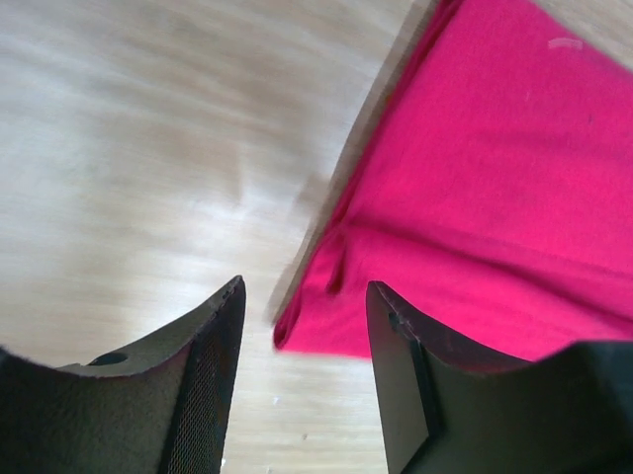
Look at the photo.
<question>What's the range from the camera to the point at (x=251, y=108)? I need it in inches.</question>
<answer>5.9 inches</answer>
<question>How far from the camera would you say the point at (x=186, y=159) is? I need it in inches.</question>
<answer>6.2 inches</answer>
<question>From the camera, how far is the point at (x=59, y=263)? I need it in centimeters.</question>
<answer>17.2 centimeters</answer>
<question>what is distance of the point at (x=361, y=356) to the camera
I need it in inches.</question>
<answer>10.0 inches</answer>
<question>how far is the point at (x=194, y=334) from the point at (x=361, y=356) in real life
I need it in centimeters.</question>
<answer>18.0 centimeters</answer>
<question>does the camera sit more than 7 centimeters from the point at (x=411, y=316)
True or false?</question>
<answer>True</answer>
